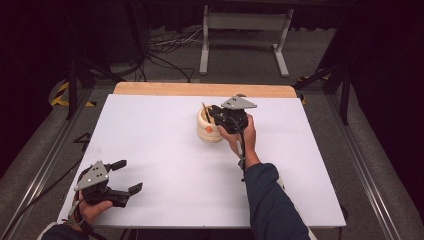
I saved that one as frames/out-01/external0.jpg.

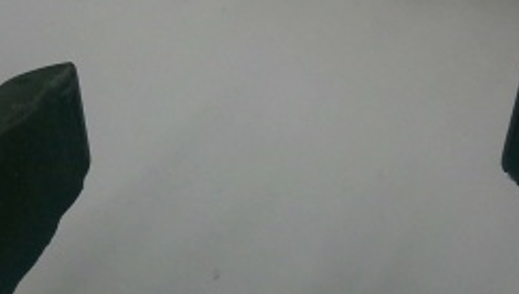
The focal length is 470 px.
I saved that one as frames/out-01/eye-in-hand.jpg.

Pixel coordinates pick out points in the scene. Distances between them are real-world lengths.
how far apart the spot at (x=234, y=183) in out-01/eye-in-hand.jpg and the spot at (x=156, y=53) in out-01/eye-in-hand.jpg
9.2 centimeters.

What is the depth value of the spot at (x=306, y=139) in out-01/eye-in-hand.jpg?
20.2 centimeters.

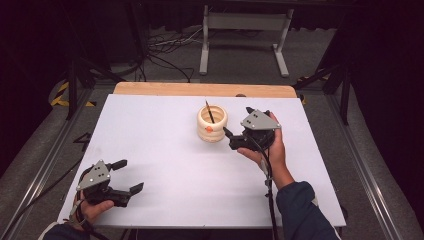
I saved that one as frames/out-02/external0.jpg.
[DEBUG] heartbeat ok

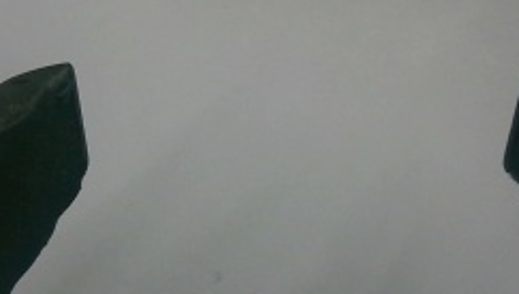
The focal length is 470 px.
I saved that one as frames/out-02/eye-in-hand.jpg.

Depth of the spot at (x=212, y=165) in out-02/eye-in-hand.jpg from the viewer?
18.9 centimeters.

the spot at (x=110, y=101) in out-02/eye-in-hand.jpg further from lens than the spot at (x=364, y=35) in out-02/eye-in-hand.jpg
No.

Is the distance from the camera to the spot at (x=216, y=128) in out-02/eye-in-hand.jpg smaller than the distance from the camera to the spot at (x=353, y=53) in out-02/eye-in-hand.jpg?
Yes.

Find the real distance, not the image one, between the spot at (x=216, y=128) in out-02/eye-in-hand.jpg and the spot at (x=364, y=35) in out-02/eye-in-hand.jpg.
10.4 centimeters.

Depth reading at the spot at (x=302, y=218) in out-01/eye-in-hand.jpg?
17.6 centimeters.

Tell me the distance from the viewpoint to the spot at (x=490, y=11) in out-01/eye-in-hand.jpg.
27.7 centimeters.

